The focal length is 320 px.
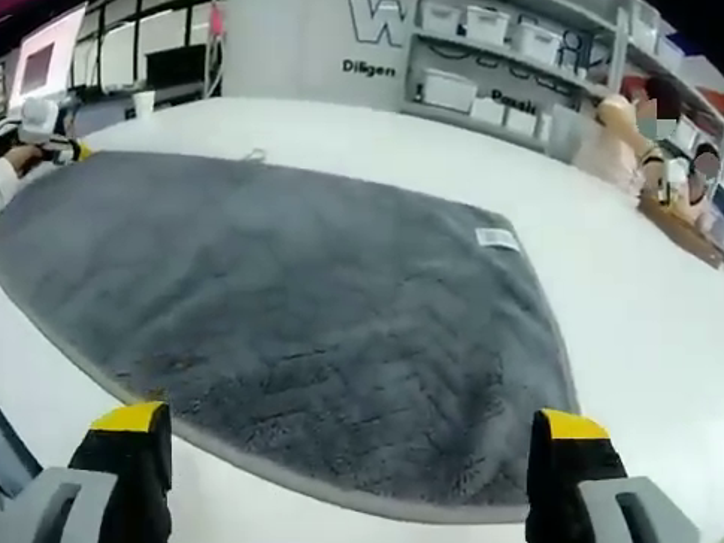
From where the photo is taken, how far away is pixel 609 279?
29.4 centimetres

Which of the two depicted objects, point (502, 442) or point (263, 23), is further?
point (263, 23)

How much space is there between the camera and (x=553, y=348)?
7.55 inches

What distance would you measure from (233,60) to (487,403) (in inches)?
127.03

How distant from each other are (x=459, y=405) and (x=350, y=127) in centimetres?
67.7

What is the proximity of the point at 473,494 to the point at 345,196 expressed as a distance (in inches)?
11.89

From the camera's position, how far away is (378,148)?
0.551 meters

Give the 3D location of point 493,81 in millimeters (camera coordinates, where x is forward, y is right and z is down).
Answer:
(2175, 1147, -1609)

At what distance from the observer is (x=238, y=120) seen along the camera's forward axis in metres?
0.663

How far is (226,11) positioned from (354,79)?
1.463 meters

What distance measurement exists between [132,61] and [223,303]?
17.108 feet

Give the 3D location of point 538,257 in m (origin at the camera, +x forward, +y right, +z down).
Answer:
(0.300, 0.188, -0.015)

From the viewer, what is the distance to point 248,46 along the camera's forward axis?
87.91 inches

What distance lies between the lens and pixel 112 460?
0.055 meters

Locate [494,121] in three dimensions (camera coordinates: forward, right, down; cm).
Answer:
(201.2, 100.1, -110.3)

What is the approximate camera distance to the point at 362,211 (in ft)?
1.029

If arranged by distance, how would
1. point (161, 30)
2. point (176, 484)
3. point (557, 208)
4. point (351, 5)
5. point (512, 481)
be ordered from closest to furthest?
point (176, 484)
point (512, 481)
point (557, 208)
point (351, 5)
point (161, 30)

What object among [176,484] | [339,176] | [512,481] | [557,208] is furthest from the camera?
[557,208]

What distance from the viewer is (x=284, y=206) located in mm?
301

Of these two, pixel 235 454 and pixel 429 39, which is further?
pixel 429 39

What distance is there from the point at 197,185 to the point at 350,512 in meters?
0.350

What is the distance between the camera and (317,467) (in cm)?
11.6

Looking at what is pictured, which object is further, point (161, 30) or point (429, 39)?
point (161, 30)
